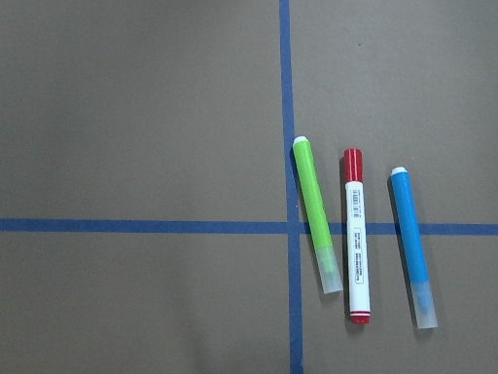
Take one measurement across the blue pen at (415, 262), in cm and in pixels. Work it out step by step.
Real span ~ 13.3 cm
Edges: (398, 167), (428, 327)
Span in pixels = sqrt((428 - 398)**2 + (327 - 167)**2) = 163 px
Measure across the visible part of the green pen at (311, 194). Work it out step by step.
Real span ~ 13.3 cm
Edges: (299, 136), (333, 291)
Span in pixels = sqrt((333 - 299)**2 + (291 - 136)**2) = 159 px
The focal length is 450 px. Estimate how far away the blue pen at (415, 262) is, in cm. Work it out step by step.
Depth = focal length * real span / span in pixels = 450 * 13.3 / 163 = 36.7 cm
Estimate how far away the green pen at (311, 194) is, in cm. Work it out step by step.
Depth = focal length * real span / span in pixels = 450 * 13.3 / 159 = 37.6 cm
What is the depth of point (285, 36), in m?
0.443
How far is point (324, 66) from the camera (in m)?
0.436
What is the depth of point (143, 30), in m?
0.425
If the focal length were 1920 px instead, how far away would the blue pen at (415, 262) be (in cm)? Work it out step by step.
Depth = focal length * real span / span in pixels = 1920 * 13.3 / 163 = 156.7 cm
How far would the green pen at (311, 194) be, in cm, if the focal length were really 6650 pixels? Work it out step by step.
Depth = focal length * real span / span in pixels = 6650 * 13.3 / 159 = 556.3 cm
